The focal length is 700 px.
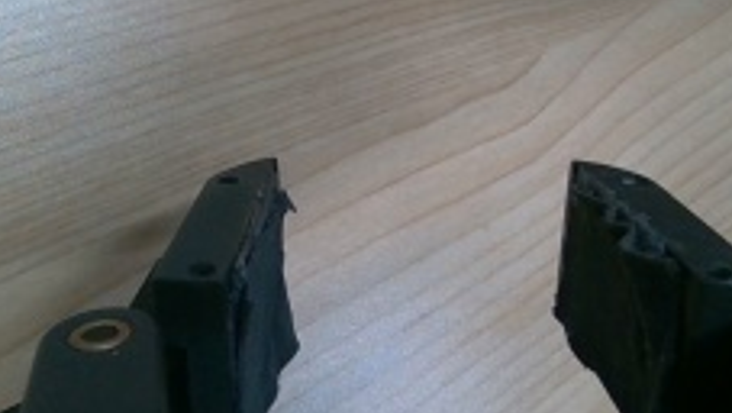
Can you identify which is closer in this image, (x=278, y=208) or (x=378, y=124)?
(x=278, y=208)

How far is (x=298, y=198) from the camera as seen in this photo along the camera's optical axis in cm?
13.1

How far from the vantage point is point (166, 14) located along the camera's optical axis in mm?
116

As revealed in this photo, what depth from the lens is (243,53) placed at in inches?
4.89

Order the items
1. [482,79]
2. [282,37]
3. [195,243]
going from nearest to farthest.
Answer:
1. [195,243]
2. [282,37]
3. [482,79]

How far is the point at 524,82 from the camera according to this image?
160mm

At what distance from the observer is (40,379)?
6.4cm

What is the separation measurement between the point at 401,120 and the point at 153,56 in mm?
51

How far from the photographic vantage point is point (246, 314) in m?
0.078

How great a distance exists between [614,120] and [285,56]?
9.2 cm

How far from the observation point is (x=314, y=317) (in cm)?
13.4

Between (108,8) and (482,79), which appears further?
(482,79)

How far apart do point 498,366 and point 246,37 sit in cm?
9.1

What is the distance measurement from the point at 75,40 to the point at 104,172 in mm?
21

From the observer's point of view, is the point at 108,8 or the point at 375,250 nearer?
the point at 108,8

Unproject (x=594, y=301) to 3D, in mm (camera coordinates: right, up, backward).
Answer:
(31, -13, -95)

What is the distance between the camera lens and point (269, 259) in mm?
92

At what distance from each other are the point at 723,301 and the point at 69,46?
9.7 centimetres

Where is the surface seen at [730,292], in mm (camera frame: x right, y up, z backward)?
(38, -9, -73)

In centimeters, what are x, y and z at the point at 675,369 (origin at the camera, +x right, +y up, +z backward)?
(3.4, -1.8, -7.7)

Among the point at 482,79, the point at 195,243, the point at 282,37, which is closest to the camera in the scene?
the point at 195,243

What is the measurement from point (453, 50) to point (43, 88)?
82 mm

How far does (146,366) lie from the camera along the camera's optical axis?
2.59 inches
